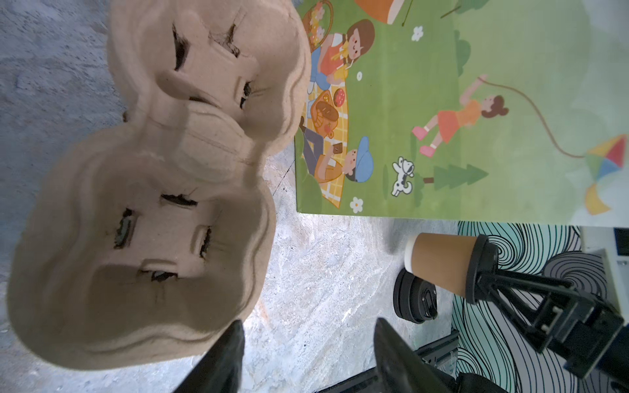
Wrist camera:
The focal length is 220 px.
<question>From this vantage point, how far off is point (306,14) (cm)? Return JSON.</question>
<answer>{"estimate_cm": 22.7}</answer>
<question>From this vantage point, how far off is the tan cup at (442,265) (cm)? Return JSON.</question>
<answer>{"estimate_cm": 30.5}</answer>
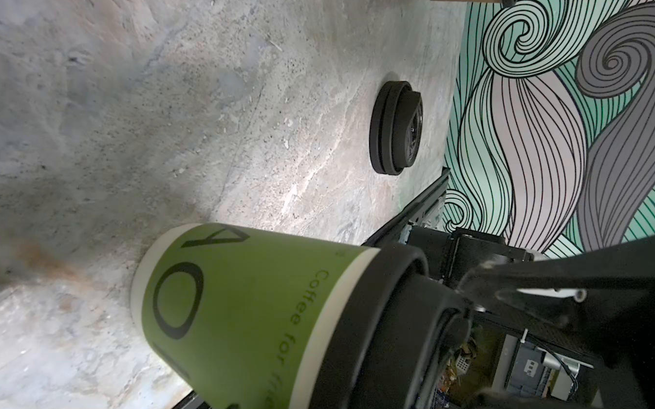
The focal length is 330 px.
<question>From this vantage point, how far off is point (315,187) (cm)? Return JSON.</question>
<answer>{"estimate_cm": 26.0}</answer>
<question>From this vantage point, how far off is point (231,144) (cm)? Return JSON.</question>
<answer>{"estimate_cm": 17.8}</answer>
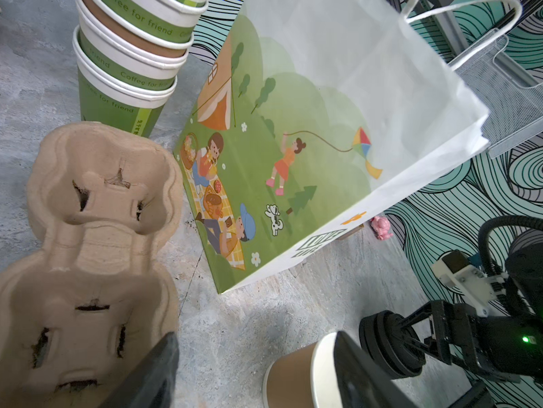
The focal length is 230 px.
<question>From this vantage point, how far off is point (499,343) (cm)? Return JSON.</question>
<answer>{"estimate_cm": 27.0}</answer>
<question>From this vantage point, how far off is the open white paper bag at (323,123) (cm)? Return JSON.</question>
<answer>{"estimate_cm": 17.2}</answer>
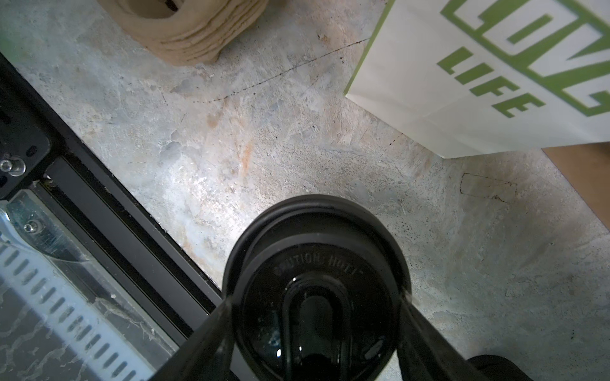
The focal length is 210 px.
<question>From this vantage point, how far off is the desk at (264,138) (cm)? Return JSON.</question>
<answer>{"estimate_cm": 19.6}</answer>
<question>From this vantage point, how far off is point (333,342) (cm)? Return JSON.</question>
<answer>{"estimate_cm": 8.5}</answer>
